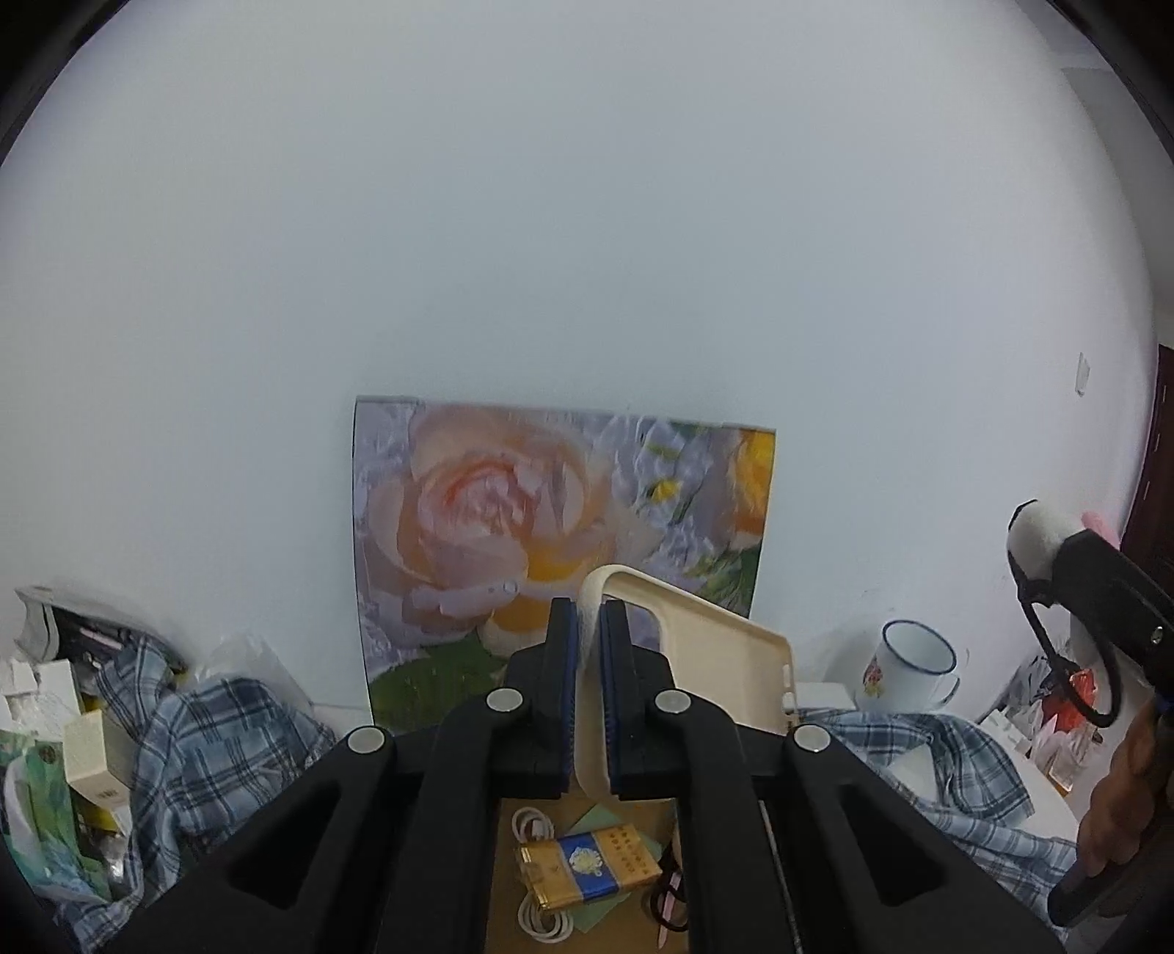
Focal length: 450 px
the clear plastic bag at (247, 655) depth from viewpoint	29.2 centimetres
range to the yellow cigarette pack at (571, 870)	21.5 centimetres
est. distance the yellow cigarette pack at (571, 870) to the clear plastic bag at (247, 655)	31.3 centimetres
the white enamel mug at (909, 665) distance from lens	36.1 centimetres
